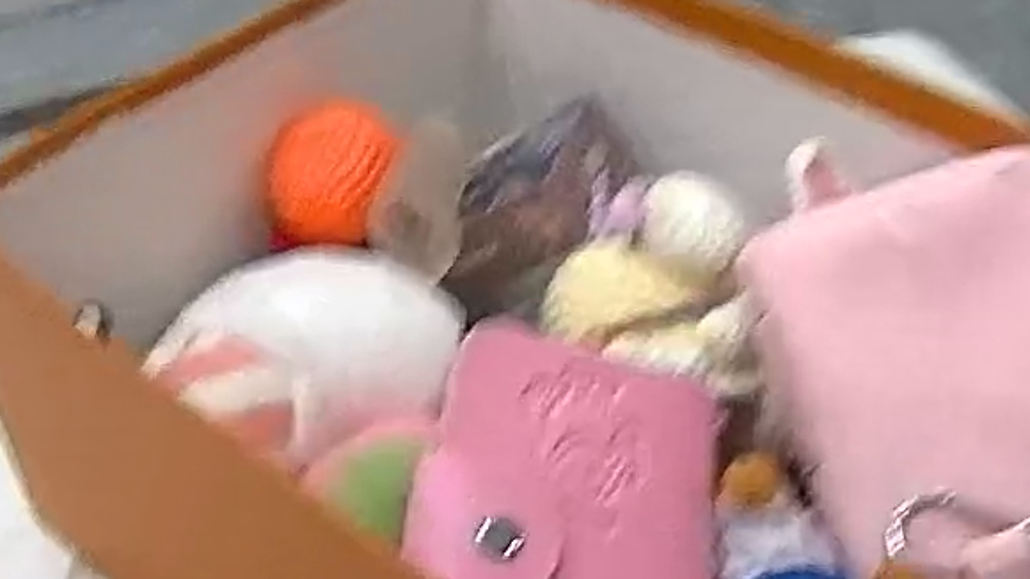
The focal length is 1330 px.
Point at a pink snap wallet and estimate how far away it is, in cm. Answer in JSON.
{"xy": [569, 510], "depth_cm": 29.1}
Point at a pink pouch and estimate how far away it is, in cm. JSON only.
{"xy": [952, 389], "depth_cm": 30.3}
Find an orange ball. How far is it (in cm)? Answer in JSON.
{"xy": [334, 166], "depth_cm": 37.7}
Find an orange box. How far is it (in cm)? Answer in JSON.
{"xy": [347, 567], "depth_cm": 23.5}
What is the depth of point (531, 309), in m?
0.38
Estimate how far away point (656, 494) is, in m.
0.30
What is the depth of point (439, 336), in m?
0.35
